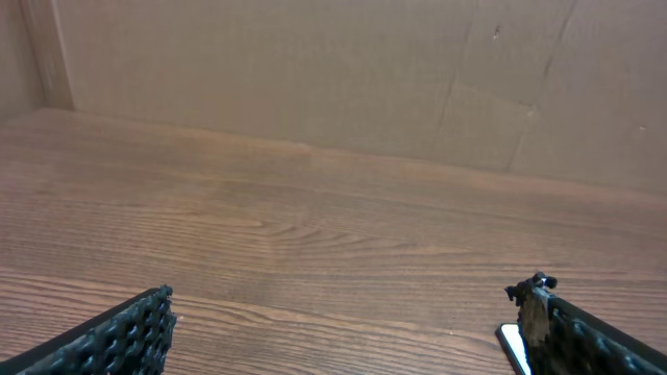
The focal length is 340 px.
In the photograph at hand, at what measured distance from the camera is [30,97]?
0.598 meters

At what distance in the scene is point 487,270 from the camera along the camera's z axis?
0.379 metres

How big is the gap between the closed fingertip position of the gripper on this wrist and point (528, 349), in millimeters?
52

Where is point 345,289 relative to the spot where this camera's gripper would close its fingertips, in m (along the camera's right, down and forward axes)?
(0.011, 0.064, 0.234)

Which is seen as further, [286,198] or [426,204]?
[426,204]

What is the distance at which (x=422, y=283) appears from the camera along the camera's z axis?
0.348m

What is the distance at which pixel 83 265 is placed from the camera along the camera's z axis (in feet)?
1.028

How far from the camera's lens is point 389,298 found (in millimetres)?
326

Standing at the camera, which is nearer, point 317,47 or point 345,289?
point 345,289

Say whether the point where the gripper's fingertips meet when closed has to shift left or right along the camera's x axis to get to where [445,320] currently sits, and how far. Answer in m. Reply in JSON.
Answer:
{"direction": "right", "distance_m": 0.103}

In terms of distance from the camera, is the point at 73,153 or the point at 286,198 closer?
the point at 286,198

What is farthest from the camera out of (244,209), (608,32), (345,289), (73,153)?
(608,32)

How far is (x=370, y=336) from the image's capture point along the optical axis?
28.6 centimetres

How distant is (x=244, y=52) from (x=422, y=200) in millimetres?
376

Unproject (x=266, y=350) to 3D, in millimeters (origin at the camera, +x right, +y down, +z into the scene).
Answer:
(-54, 127, 264)

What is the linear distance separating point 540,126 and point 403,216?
1.107 ft

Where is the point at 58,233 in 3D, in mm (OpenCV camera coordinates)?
(-283, 47, 344)

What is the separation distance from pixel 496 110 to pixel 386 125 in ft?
0.627

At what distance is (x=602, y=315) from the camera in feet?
1.117

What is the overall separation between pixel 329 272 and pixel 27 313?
0.252m

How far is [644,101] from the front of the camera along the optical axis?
564 millimetres

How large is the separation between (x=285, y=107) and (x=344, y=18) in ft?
0.579

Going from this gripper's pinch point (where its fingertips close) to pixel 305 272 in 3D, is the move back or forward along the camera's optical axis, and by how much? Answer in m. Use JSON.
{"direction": "forward", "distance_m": 0.247}

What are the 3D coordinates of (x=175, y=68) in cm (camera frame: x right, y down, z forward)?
(-27.4, -20.7, 57.9)

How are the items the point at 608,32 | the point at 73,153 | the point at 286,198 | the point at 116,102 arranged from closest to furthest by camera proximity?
the point at 286,198, the point at 73,153, the point at 608,32, the point at 116,102

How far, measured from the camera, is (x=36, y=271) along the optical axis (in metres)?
0.301

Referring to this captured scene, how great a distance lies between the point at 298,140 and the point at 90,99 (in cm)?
38.7
